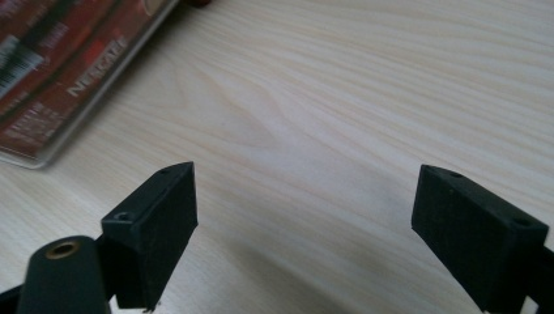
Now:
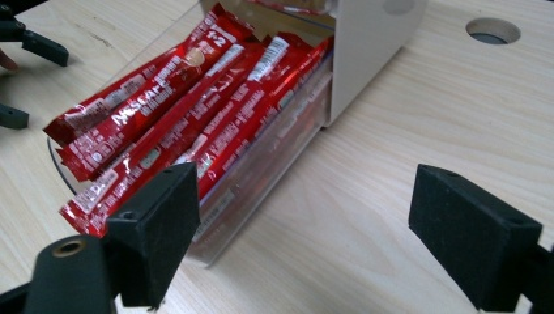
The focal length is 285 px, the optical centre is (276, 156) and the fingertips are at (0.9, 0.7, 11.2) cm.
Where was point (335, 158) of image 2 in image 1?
[214, 36]
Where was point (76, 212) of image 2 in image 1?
out of view
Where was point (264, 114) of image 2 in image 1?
out of view
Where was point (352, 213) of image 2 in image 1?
[231, 90]
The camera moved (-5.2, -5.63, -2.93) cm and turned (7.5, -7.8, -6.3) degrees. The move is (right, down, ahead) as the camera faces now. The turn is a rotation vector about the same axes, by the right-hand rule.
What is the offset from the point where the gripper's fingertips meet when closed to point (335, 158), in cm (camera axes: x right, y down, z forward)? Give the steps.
In image 1: (214, 36)
Lens distortion: small
Corrected for the turn = (214, 36) rotated by (-7.5, 7.8, 6.3) degrees = (266, 76)
Parallax in y = 76 − 158 = -82 px
Pixels from centre = 76 − 156 = -80 px
Depth = (focal length × move down − pixels from centre × move ahead) / parallax = (285 × (-5.63) − (-80) × (-2.93)) / (-82) = (-1604.55 − 234.4) / (-82) = -1838.95 / (-82) = 22.4 cm
Right of the camera = (x − centre x) × depth / focal length = (335 − 276) × 22.4 / 285 = 4.6 cm
Down from the camera = (y − centre y) × depth / focal length = (158 − 156) × 22.4 / 285 = 0.2 cm
From the fingertips = (right, down, depth) − fingertips = (4.6, 0.2, 22.4) − (0.9, 0.7, 11.2) = (3.7, -0.5, 11.2) cm
Between the fingers? no
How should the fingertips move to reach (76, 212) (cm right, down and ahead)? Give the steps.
In image 1: out of view, so can't triangulate
Estimated depth ≈ 14.0 cm
Right of the camera = (x − centre x) × depth / focal length = (76 − 276) × 14.0 / 285 = -9.8 cm
Down from the camera = (y − centre y) × depth / focal length = (212 − 156) × 14.0 / 285 = 2.8 cm
From the fingertips = (right, down, depth) − fingertips = (-9.8, 2.8, 14.0) − (0.9, 0.7, 11.2) = (-10.7, 2.1, 2.8) cm
Between the fingers? no
